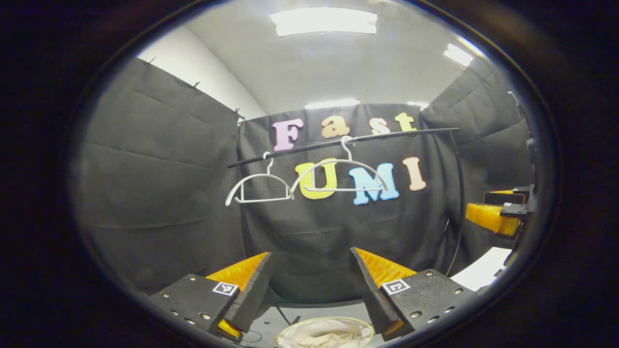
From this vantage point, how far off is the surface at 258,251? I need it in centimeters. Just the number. 80.4
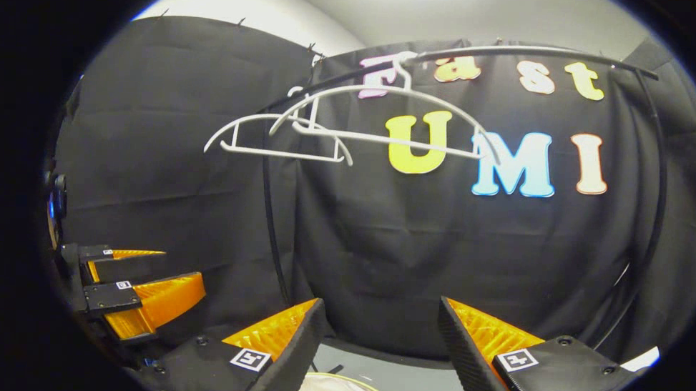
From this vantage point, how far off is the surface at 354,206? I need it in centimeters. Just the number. 106.9
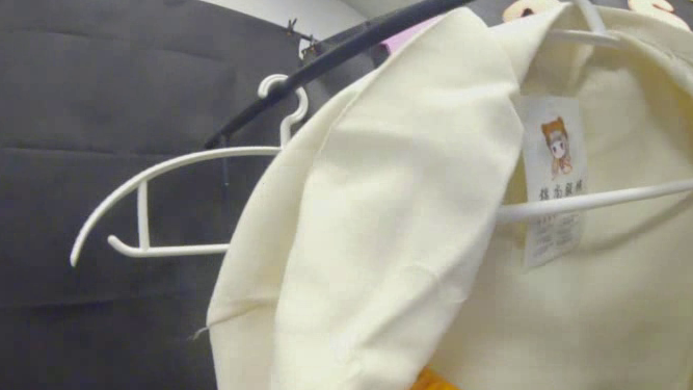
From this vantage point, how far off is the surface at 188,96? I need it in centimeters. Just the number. 90.0
